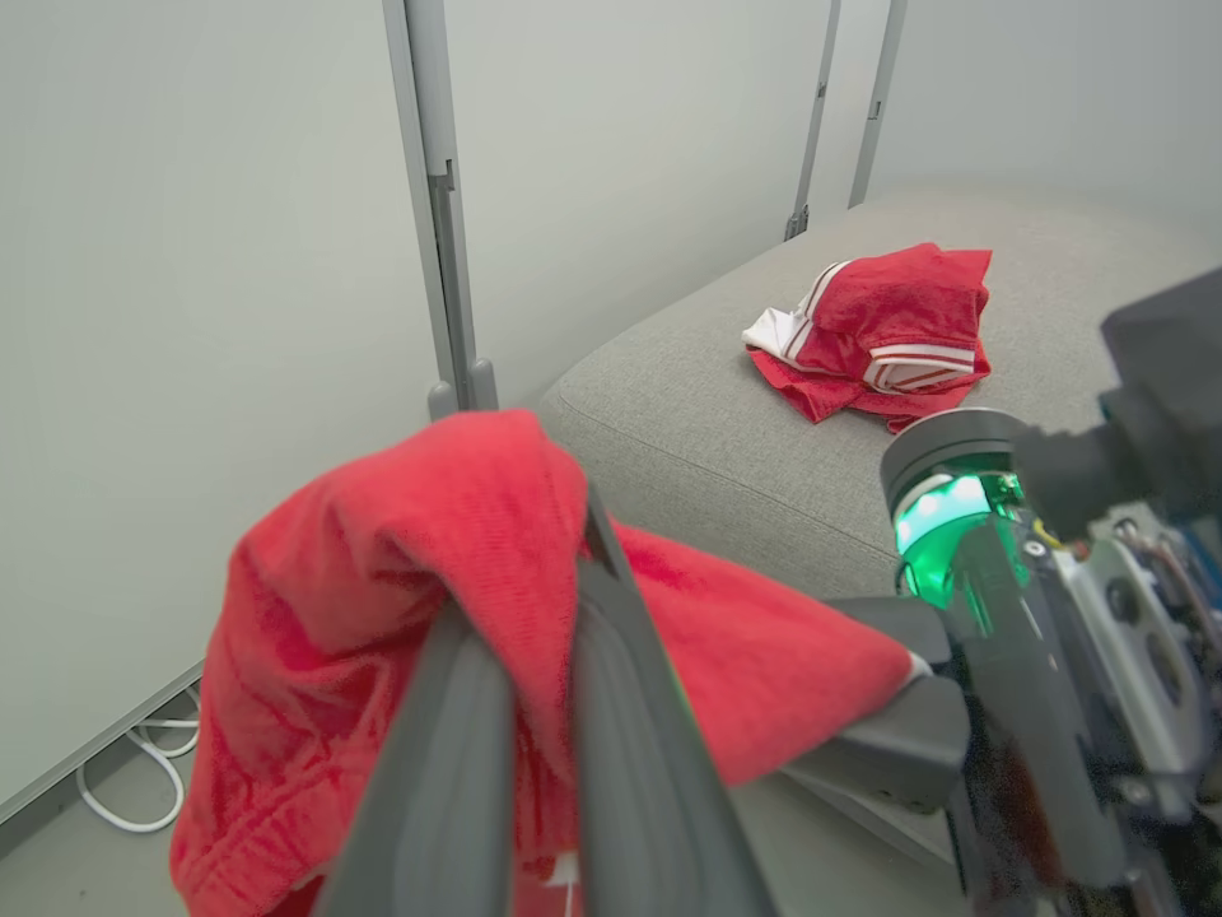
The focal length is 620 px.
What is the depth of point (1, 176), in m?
0.409
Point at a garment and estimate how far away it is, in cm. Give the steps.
Location: (871, 352)
Edge pixels: (760, 370), (977, 322)
Apparent span = sqrt((977 - 760)^2 + (370 - 322)^2) = 222 px
True span: about 16.3 cm
Depth = focal length * true span / apparent span = 620 * 16.3 / 222 = 45.5 cm
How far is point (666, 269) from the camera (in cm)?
115.5
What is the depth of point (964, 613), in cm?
12.8
